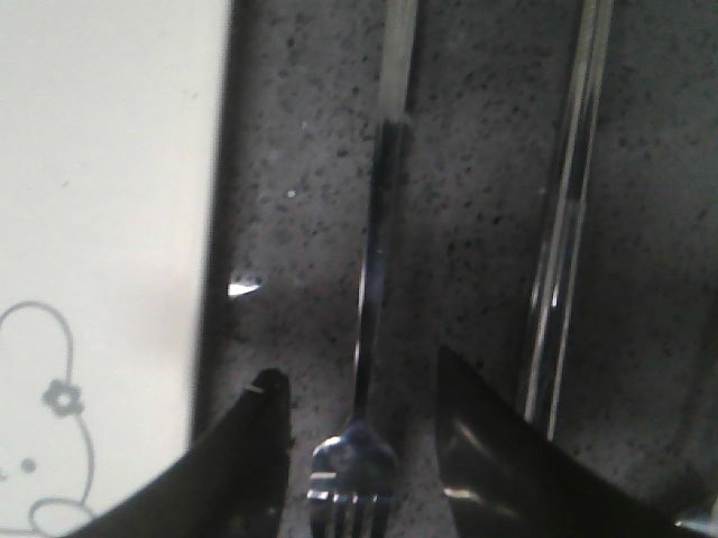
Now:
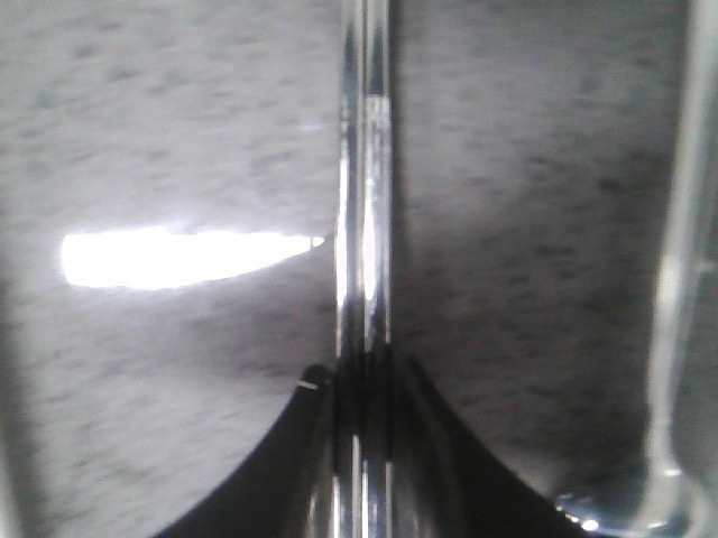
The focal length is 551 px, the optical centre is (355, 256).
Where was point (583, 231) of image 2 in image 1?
[686, 319]
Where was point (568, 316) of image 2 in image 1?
[670, 383]
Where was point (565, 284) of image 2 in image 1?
[670, 358]
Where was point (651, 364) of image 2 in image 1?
out of view
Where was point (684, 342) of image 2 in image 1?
out of view
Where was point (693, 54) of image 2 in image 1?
out of view
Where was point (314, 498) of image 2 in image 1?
on the gripper
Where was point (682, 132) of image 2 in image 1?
out of view
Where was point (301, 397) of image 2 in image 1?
on the gripper
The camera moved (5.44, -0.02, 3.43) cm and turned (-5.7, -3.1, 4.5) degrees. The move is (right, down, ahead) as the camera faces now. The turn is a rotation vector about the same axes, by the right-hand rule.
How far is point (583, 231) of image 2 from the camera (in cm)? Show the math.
Match in image 1: (686, 319)
Lens distortion: small
With the camera's turn undone = (686, 319) rotated by (5.7, 3.1, -4.5) degrees = (728, 237)
Shift in x = 728 - 583 = 145 px
Pixels from centre = 728 - 355 = 373 px
Depth = (focal length * move right - pixels from centre * move ahead) / shift = (551 * 5.44 - 373 * 3.43) / 145 = (2997.44 - 1279.39) / 145 = 1718.05 / 145 = 11.8 cm
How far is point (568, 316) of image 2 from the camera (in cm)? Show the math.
Match in image 1: (670, 383)
Lens distortion: small
With the camera's turn undone = (670, 383) rotated by (5.7, 3.1, -4.5) degrees = (713, 303)
Shift in x = 713 - 568 = 145 px
Pixels from centre = 713 - 355 = 358 px
Depth = (focal length * move right - pixels from centre * move ahead) / shift = (551 * 5.44 - 358 * 3.43) / 145 = (2997.44 - 1227.94) / 145 = 1769.5 / 145 = 12.2 cm
